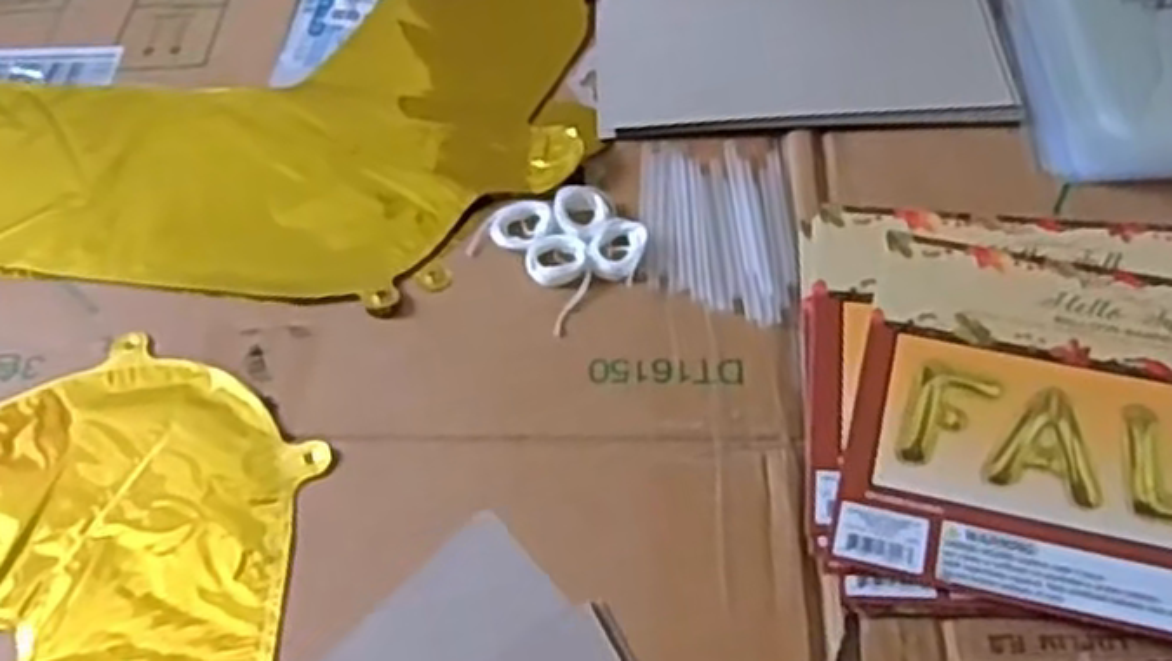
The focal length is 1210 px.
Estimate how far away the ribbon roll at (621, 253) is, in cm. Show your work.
Opposite edges: (616, 217), (616, 281)
True size ~ 2.8 cm
Size in the image = 281 - 217 = 64 px
Depth = focal length * true size / size in the image = 1210 * 2.8 / 64 = 52.9 cm
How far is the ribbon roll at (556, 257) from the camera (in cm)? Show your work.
Opposite edges: (524, 261), (587, 262)
True size ~ 2.8 cm
Size in the image = sqrt((587 - 524)**2 + (262 - 261)**2) = 63 px
Depth = focal length * true size / size in the image = 1210 * 2.8 / 63 = 53.8 cm
